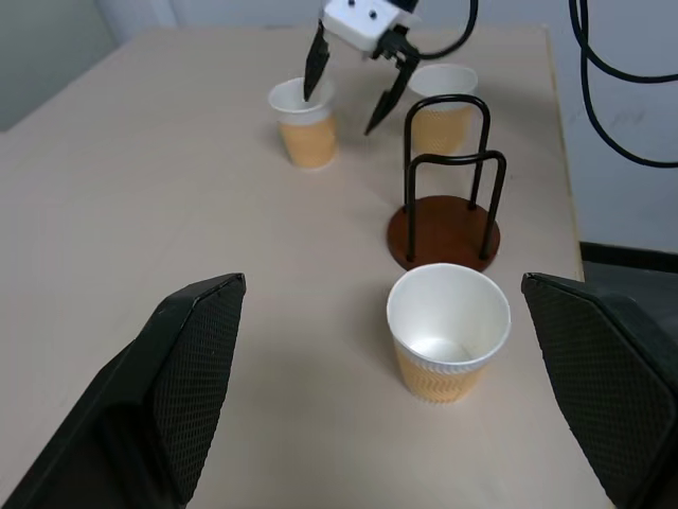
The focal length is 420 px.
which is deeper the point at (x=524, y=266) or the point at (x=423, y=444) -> The point at (x=524, y=266)
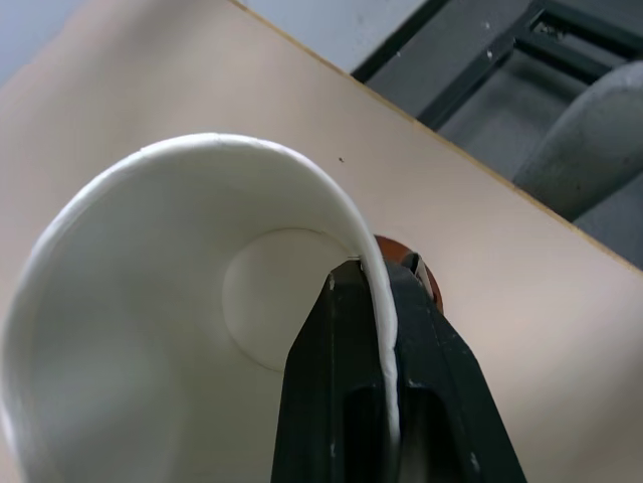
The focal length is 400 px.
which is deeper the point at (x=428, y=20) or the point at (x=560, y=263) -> The point at (x=428, y=20)
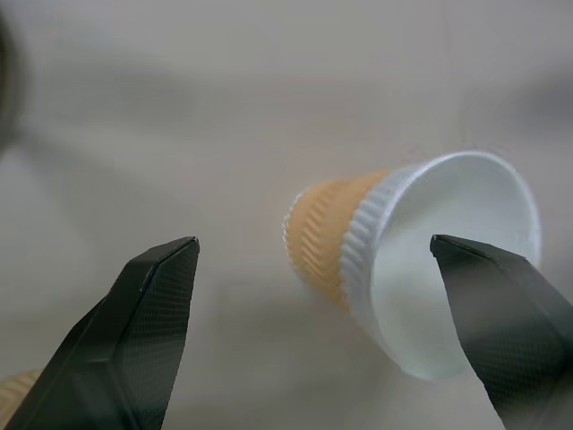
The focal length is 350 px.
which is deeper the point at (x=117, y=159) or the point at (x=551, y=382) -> The point at (x=117, y=159)
